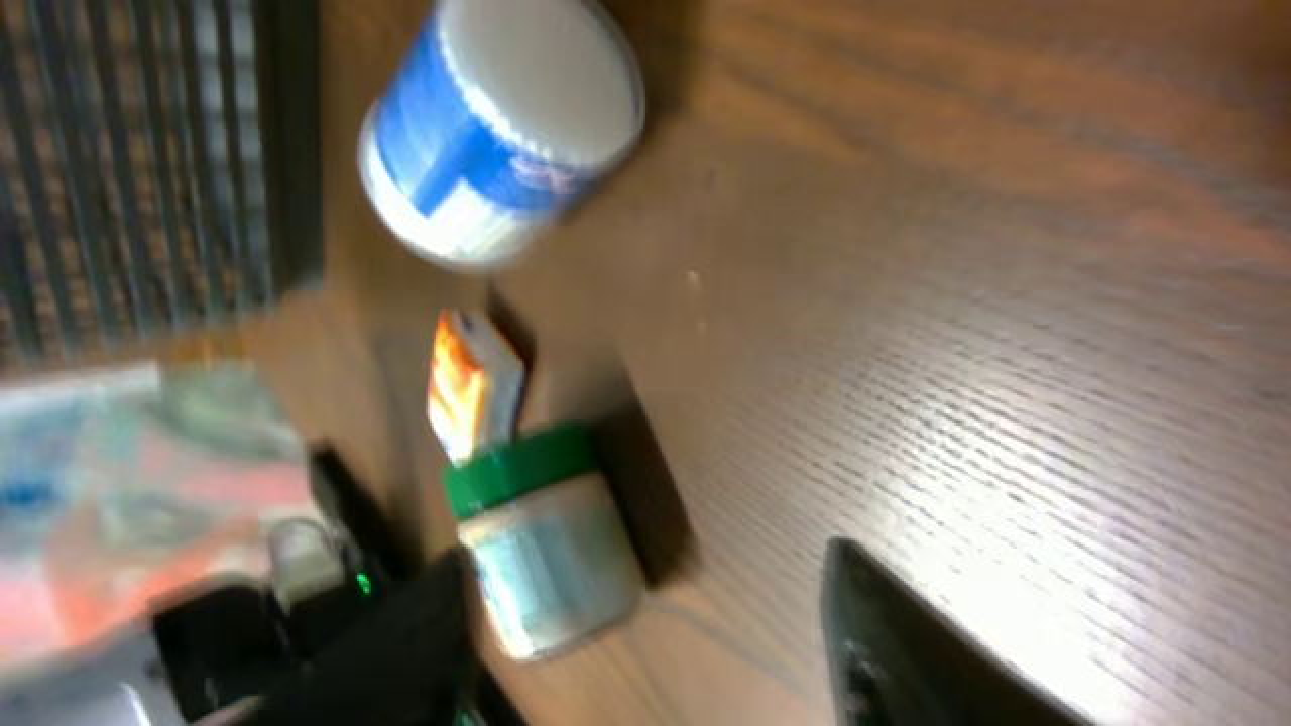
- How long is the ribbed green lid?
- 6.2 cm
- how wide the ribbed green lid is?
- 2.1 cm
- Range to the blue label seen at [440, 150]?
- 22.0 cm
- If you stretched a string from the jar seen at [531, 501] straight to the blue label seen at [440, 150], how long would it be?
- 13.3 cm
